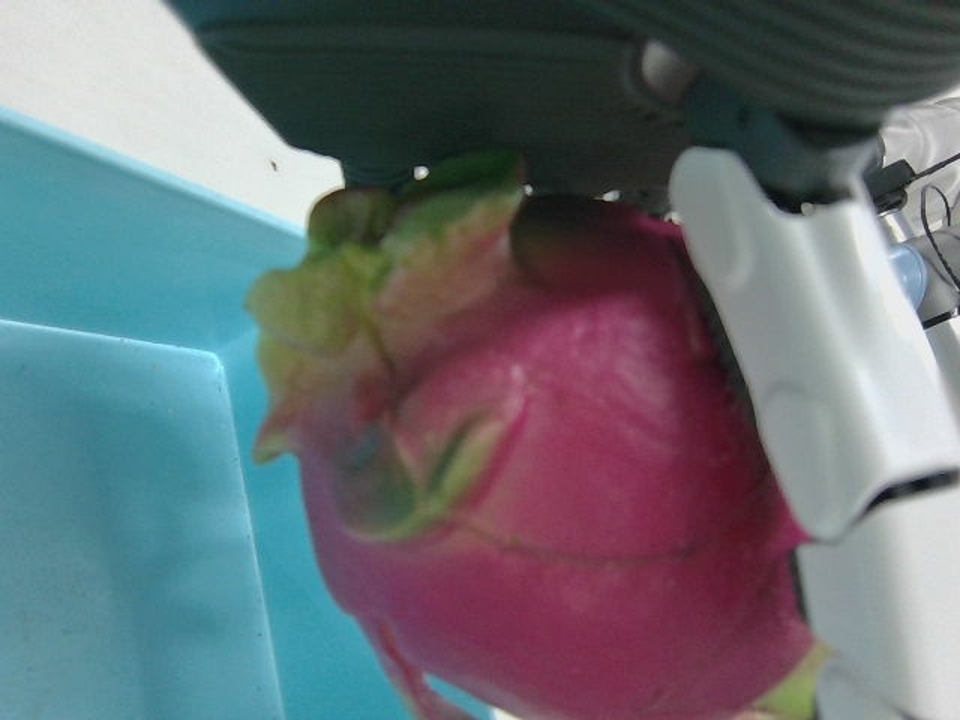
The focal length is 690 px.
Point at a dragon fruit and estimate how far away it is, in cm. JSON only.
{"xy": [551, 524], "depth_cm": 8.7}
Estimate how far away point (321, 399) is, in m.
0.10
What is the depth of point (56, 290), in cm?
25.1
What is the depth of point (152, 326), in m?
0.30
